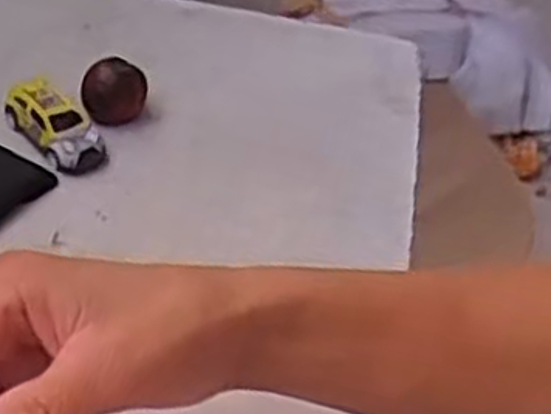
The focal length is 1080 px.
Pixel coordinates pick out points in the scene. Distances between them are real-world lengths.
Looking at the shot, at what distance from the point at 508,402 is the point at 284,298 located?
0.316 ft

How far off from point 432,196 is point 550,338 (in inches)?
32.29

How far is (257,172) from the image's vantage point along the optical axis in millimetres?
586

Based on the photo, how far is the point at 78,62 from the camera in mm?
623

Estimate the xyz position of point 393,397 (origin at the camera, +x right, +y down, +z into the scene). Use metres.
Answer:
(0.041, 0.068, 0.395)

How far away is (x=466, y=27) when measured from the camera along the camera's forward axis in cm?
125.0

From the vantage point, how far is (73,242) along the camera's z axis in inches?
20.72

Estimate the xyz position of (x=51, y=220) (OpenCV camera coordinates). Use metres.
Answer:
(-0.111, 0.007, 0.530)

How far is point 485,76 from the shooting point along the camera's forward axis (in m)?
1.232

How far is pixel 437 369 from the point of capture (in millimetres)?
390

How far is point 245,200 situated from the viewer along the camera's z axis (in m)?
0.571

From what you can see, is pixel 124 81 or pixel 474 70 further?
pixel 474 70

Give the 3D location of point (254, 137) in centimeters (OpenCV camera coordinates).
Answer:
(-1.2, -3.8, 60.3)

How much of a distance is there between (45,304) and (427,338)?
13.7 centimetres

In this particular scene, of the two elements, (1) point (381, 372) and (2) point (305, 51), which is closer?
(1) point (381, 372)

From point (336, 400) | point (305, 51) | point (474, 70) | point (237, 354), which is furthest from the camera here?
point (474, 70)

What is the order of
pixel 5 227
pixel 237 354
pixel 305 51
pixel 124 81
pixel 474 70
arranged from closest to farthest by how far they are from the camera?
pixel 237 354
pixel 5 227
pixel 124 81
pixel 305 51
pixel 474 70

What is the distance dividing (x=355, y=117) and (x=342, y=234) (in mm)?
89

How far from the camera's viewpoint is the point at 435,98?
1.233 m

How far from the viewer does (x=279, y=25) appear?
2.193 ft

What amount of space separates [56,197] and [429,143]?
75.4cm

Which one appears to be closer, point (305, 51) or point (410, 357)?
point (410, 357)

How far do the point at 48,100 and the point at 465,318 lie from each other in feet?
0.866
